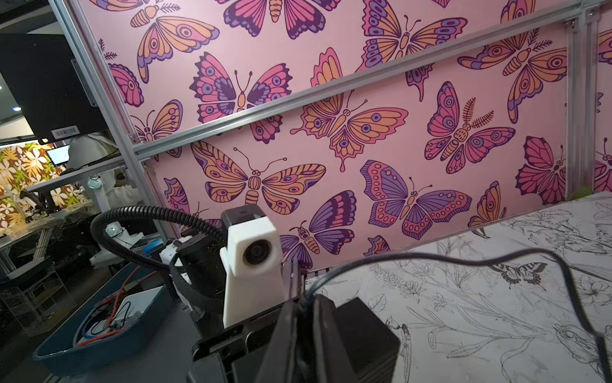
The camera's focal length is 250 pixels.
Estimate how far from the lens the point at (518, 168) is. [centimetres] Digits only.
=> 62
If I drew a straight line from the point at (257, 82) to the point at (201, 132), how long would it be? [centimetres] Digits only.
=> 17
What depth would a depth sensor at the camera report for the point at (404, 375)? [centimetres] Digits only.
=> 37
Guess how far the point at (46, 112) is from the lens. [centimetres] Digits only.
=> 58
